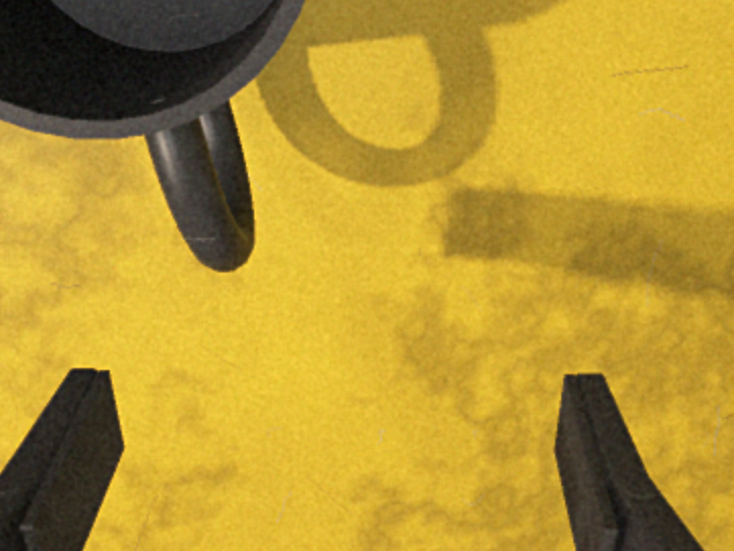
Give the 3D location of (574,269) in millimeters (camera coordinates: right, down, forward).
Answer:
(58, -2, 235)

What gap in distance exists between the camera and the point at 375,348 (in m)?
0.240

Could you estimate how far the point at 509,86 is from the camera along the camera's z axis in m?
0.214

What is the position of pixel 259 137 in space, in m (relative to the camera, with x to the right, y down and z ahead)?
(-0.027, -0.035, 0.215)

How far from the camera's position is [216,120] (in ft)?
0.620

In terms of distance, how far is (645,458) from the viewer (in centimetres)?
26.2

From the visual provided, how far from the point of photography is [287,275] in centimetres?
23.0

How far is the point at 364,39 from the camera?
20.7cm

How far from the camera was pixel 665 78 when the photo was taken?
21.5cm

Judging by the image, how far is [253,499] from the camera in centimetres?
25.7

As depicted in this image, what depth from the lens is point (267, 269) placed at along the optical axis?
0.750 feet

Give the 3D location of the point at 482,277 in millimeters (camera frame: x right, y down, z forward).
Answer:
(32, 0, 234)
